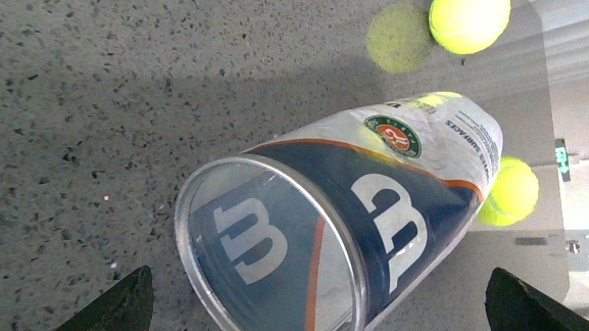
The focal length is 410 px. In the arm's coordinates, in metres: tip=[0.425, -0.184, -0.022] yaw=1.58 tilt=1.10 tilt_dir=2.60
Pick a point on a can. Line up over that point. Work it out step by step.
Can: pixel (384, 214)
Spot straight below the gripper: (166, 299)
Offset right in the picture: about 0.027 m
Offset up in the picture: about 0.024 m
Picture right, in the arm's axes = (cos(yaw), sin(yaw)) = (cos(1.58), sin(1.58)) = (-0.009, 1.000)
Picture up, in the arm's axes = (-sin(yaw), cos(yaw)) = (-1.000, -0.009)
Move = offset right * picture right + offset up * picture up = 0.027 * (-0.009, 1.000) + 0.024 * (-1.000, -0.009) = (-0.024, 0.027) m
Target = tip + move = (0.425, -0.184) + (-0.024, 0.027) = (0.401, -0.157) m
Length of the move = sqrt((-0.024)^2 + 0.027^2) = 0.036 m
Lined up before the move (within 0.02 m)? 0.036 >= 0.02, so no
